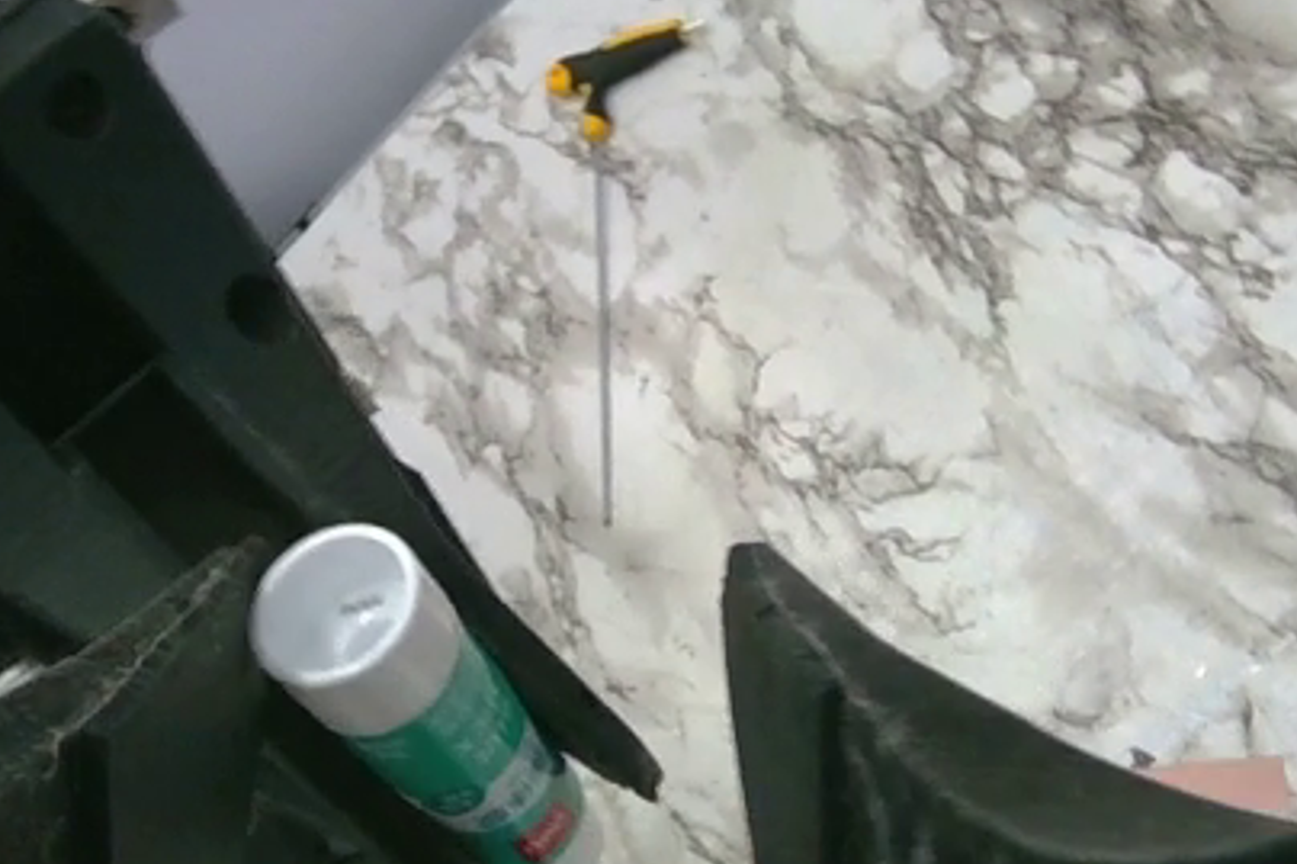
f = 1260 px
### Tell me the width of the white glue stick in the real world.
17 mm

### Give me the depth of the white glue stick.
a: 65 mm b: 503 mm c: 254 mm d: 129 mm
d: 129 mm

